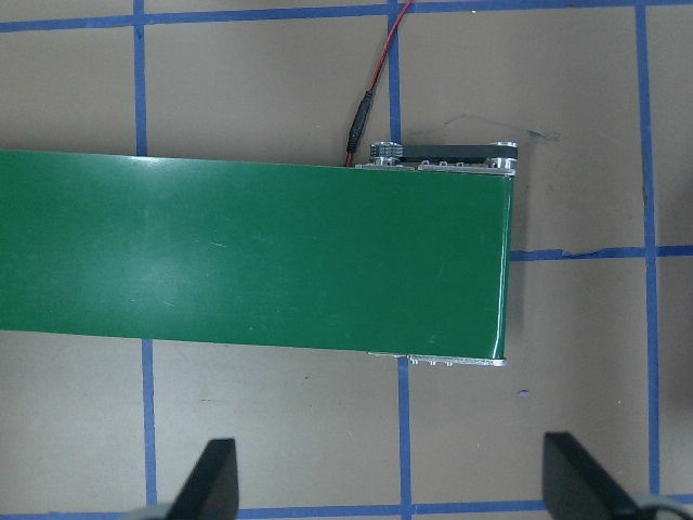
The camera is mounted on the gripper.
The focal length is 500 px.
Input: Tell me the distance between the camera and pixel (387, 456).
Output: 18.9 inches.
Input: Is pixel (237, 391) less than 50 inches out from the lens? (Y/N)
Output: Y.
Input: Please tell me the depth of pixel (670, 369) as seen from the camera.
Output: 18.8 inches.
Input: What distance separates pixel (669, 241) from the camera?
Output: 18.8 inches.
Input: Can you measure pixel (669, 241) to pixel (237, 391)?
Output: 17.2 inches.
Input: I'd like the distance from the camera to pixel (329, 306).
Output: 16.2 inches.
Input: Say the depth of pixel (393, 69).
Output: 18.8 inches.
Input: Judging from the image, how far is pixel (329, 306) from pixel (393, 69)?
Output: 9.3 inches.
